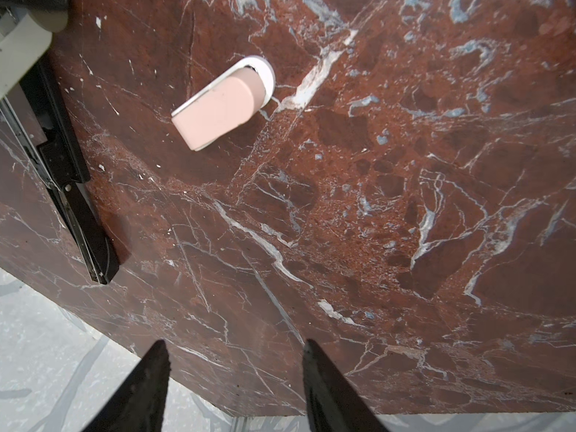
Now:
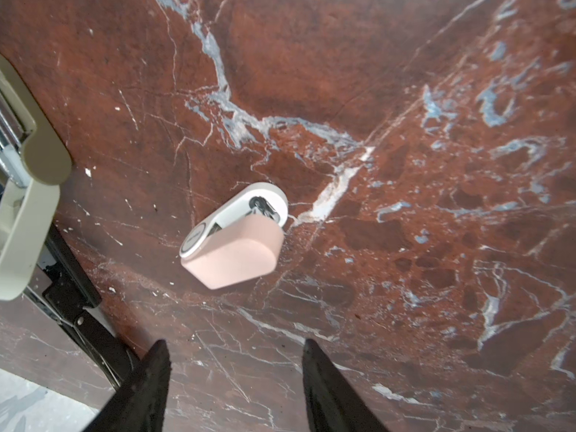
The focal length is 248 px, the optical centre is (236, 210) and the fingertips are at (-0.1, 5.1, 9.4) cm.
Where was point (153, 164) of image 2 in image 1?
[160, 21]
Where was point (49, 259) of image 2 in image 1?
[48, 120]
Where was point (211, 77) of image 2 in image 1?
out of view
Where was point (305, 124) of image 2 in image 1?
out of view
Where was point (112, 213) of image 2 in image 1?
[114, 74]
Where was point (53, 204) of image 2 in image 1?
[47, 41]
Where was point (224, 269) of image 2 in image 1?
[210, 118]
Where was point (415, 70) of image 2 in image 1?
out of view
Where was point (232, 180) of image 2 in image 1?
[229, 51]
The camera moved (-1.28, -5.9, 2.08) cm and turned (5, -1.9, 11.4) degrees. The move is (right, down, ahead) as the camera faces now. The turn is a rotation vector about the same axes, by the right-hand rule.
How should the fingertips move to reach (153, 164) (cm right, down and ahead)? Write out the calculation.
Same point in image 1: (160, 21)
Lens distortion: small, but non-square pixels can throw off triangulation
Depth by eye: about 14.0 cm
Right of the camera: about -4.7 cm
Down from the camera: about -2.4 cm
From the fingertips = (right, down, depth) - fingertips = (-4.7, -2.4, 14.0) - (-0.1, 5.1, 9.4) = (-4.6, -7.5, 4.6) cm
Between the fingers? no
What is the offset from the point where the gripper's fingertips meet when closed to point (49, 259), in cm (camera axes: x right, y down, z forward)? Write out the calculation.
Same point in image 1: (48, 120)
Lens distortion: small, but non-square pixels can throw off triangulation
Depth by eye: about 19.4 cm
Right of the camera: about -14.7 cm
Down from the camera: about 3.6 cm
From the fingertips = (right, down, depth) - fingertips = (-14.7, 3.6, 19.4) - (-0.1, 5.1, 9.4) = (-14.6, -1.5, 10.0) cm
Between the fingers? no
